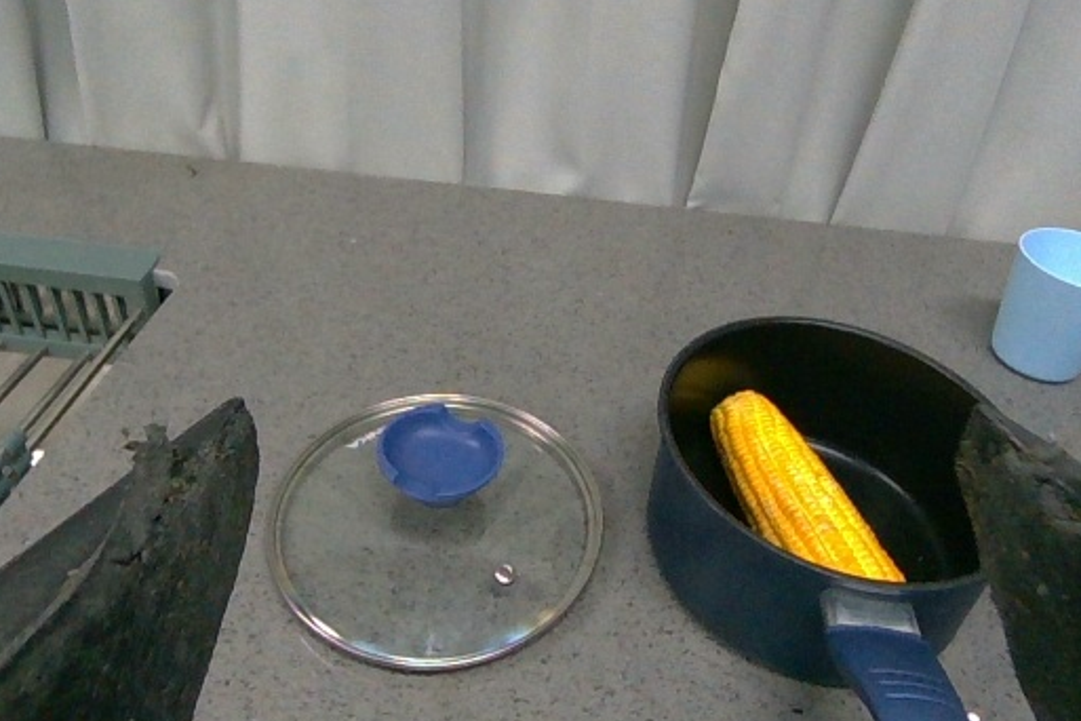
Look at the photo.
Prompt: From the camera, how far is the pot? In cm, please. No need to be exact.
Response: 45 centimeters

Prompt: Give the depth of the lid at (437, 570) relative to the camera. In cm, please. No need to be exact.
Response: 41 centimeters

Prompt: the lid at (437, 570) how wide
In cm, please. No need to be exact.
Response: 17 centimeters

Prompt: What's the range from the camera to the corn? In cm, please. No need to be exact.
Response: 38 centimeters

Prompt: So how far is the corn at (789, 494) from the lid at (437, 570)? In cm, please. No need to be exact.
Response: 17 centimeters

